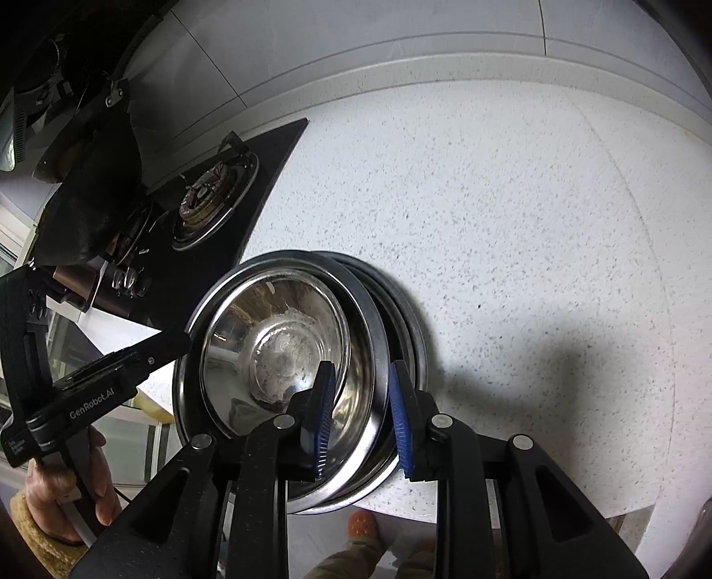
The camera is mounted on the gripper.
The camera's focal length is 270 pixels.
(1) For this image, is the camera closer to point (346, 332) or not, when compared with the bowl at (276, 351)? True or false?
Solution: true
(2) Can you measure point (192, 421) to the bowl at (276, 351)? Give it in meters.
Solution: approx. 0.097 meters
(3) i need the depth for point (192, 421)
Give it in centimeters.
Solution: approx. 18.3 centimeters
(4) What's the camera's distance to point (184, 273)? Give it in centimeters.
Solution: approx. 33.4 centimeters
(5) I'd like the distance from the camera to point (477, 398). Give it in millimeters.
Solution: approx. 160 millimeters
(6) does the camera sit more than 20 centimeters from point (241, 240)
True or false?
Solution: true
